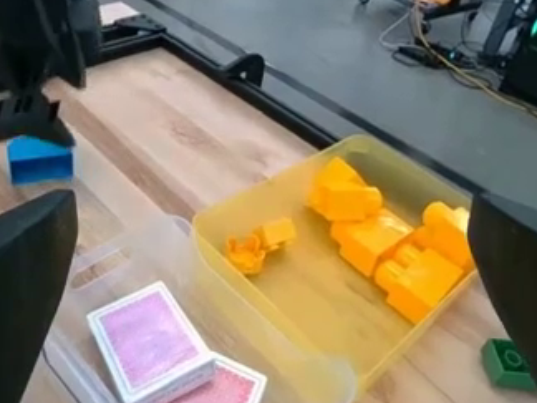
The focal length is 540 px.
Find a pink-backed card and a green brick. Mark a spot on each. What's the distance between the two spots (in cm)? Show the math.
Pink-backed card: at (153, 349), depth ≈ 38.7 cm
Green brick: at (507, 370), depth ≈ 42.9 cm
Difference across the image ≈ 28.1 cm
Depth difference = 42.9 - 38.7 = 4.2 cm
Total distance = √(difference across the image² + depth difference²) = √(28.1² + 4.2²) = 28.4 cm
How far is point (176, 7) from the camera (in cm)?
322.2
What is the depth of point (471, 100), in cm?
273.5
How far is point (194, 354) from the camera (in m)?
0.38
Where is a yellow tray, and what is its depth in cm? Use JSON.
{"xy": [319, 301], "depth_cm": 48.8}
